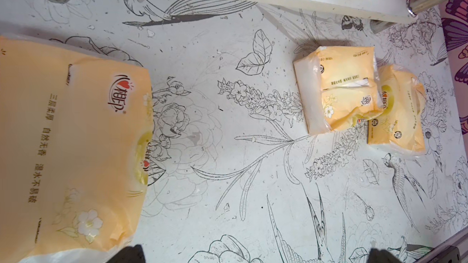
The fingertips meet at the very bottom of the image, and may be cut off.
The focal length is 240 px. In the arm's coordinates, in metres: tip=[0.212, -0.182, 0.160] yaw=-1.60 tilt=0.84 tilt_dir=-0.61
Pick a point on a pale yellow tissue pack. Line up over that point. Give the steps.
Pale yellow tissue pack: pixel (37, 178)
Where the gripper would land: (172, 214)
Error right in the image ≈ -0.091 m
Error up in the image ≈ 0.030 m
Image right, in the arm's axes = (cos(yaw), sin(yaw)) = (cos(-1.60), sin(-1.60)) = (-0.029, -1.000)
Image up, in the arm's axes = (-sin(yaw), cos(yaw)) = (1.000, -0.029)
Move = error right * image right + error up * image up = -0.091 * (-0.029, -1.000) + 0.030 * (1.000, -0.029) = (0.033, 0.090) m
Target = tip + move = (0.212, -0.182) + (0.033, 0.090) = (0.245, -0.092) m
Distance to move = sqrt(0.033^2 + 0.090^2) = 0.096 m
Lined up already (within 0.02 m)? 0.096 >= 0.02, so no
